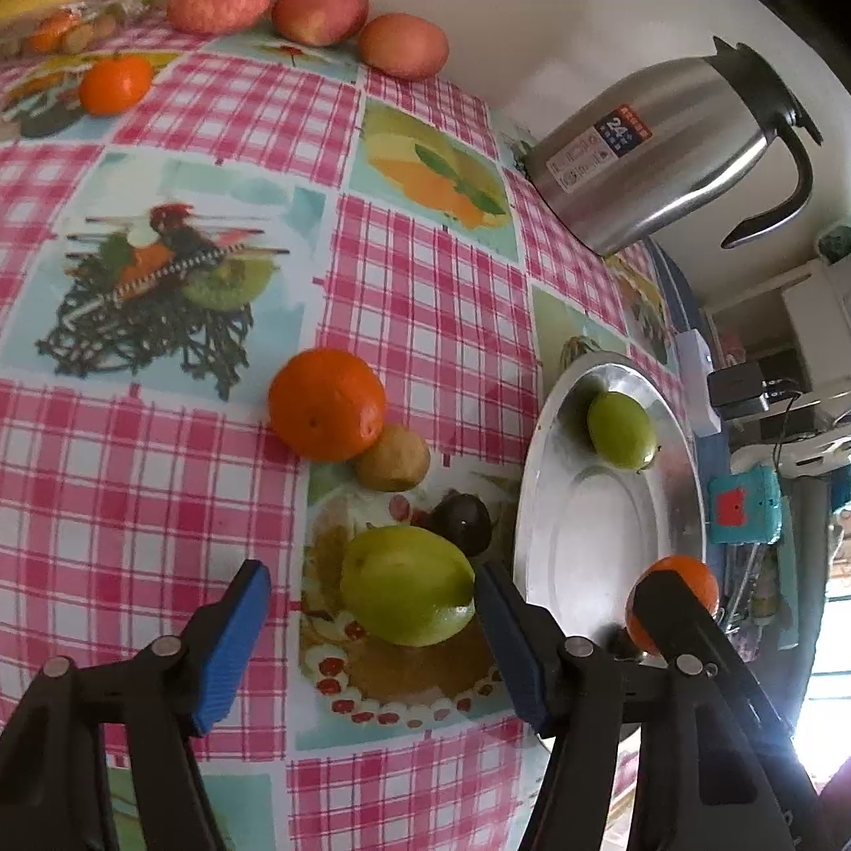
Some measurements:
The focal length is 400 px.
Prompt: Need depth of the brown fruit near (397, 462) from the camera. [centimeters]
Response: 12.9 cm

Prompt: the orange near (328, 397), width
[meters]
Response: 0.035 m

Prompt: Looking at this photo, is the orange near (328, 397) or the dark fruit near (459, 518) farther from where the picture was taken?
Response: the dark fruit

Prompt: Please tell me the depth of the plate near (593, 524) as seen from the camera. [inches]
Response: 8.1 in

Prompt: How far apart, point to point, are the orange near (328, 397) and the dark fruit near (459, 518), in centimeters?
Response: 6.4 cm

